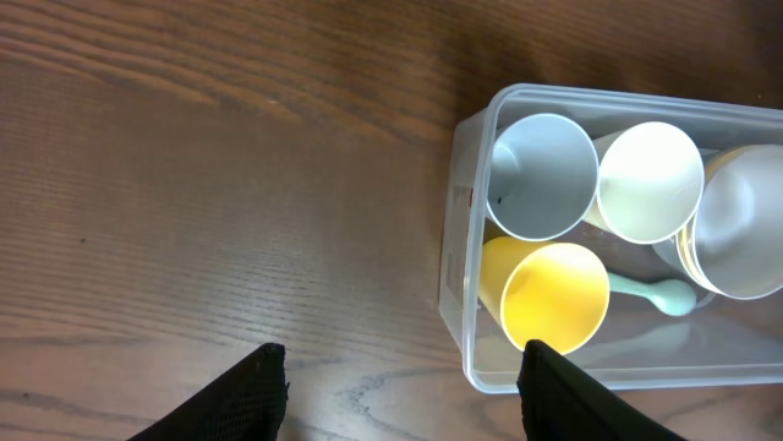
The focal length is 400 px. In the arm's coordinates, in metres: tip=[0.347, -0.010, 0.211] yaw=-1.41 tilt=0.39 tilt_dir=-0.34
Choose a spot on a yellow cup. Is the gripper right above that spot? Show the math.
Yellow cup: at (545, 279)
Spot straight below the gripper: (339, 230)
Error right in the picture: about 0.152 m
Error up in the picture: about -0.034 m
Picture right, in the arm's axes = (cos(yaw), sin(yaw)) = (cos(-1.41), sin(-1.41)) = (0.160, -0.987)
Picture up, in the arm's axes = (-sin(yaw), cos(yaw)) = (0.987, 0.160)
Move = error right * picture right + error up * picture up = 0.152 * (0.160, -0.987) + (-0.034) * (0.987, 0.160) = (-0.009, -0.155) m
Goal = tip + move = (0.347, -0.010) + (-0.009, -0.155) = (0.338, -0.165) m
Length of the move = sqrt((-0.009)^2 + (-0.155)^2) = 0.155 m
Lined up (within 0.02 m)? 0.155 >= 0.02, so no
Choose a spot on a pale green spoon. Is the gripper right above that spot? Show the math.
Pale green spoon: at (669, 293)
Spot straight below the gripper: (339, 230)
Error right in the picture: about 0.301 m
Error up in the picture: about -0.061 m
Picture right, in the arm's axes = (cos(yaw), sin(yaw)) = (cos(-1.41), sin(-1.41)) = (0.160, -0.987)
Picture up, in the arm's axes = (-sin(yaw), cos(yaw)) = (0.987, 0.160)
Move = error right * picture right + error up * picture up = 0.301 * (0.160, -0.987) + (-0.061) * (0.987, 0.160) = (-0.012, -0.307) m
Goal = tip + move = (0.347, -0.010) + (-0.012, -0.307) = (0.335, -0.317) m
Length of the move = sqrt((-0.012)^2 + (-0.307)^2) = 0.307 m
Lined up (within 0.02 m)? 0.307 >= 0.02, so no
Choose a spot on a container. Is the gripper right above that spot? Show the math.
Container: at (716, 347)
Spot straight below the gripper: (339, 230)
Error right in the picture: about 0.336 m
Error up in the picture: about -0.107 m
Picture right, in the arm's axes = (cos(yaw), sin(yaw)) = (cos(-1.41), sin(-1.41)) = (0.160, -0.987)
Picture up, in the arm's axes = (-sin(yaw), cos(yaw)) = (0.987, 0.160)
Move = error right * picture right + error up * picture up = 0.336 * (0.160, -0.987) + (-0.107) * (0.987, 0.160) = (-0.052, -0.349) m
Goal = tip + move = (0.347, -0.010) + (-0.052, -0.349) = (0.295, -0.359) m
Length of the move = sqrt((-0.052)^2 + (-0.349)^2) = 0.353 m
Lined up (within 0.02 m)? 0.353 >= 0.02, so no
